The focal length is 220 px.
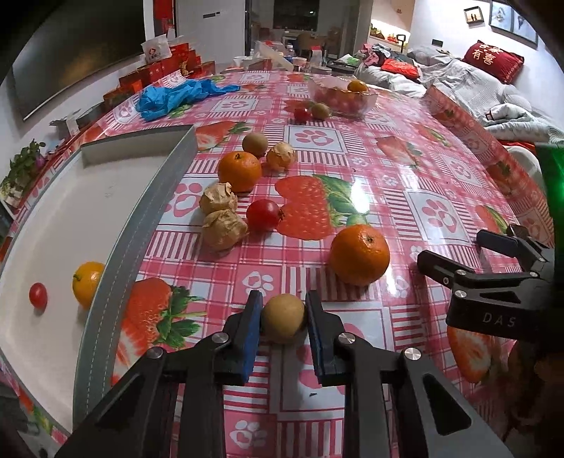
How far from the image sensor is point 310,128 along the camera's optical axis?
268mm

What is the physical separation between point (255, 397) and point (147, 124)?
416mm

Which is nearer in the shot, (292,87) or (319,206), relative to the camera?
(319,206)

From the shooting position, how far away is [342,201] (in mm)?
184

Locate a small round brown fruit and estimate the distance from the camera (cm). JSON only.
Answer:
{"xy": [283, 319], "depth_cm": 10.0}

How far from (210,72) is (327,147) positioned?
2.898m

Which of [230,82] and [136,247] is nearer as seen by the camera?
[136,247]

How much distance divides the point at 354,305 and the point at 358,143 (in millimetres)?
215

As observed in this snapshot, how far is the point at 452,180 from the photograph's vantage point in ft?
0.757

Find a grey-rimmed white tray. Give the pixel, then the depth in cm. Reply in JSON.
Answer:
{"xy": [141, 229], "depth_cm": 13.4}

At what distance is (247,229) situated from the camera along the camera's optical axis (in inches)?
5.79

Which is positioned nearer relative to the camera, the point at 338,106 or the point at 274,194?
the point at 274,194

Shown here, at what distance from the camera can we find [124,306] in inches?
4.50

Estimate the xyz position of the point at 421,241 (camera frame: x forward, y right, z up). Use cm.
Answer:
(16.3, 12.0, 0.0)

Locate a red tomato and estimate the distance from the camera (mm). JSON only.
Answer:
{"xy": [263, 215], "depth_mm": 148}

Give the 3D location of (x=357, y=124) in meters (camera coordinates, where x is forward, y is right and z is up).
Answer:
(0.296, 0.118, 0.186)

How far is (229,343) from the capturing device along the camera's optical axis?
7.4 centimetres

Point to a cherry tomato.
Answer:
[38,295]

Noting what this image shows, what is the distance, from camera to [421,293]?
0.135 meters

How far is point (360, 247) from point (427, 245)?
0.301 feet

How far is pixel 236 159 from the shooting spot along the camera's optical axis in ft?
0.542
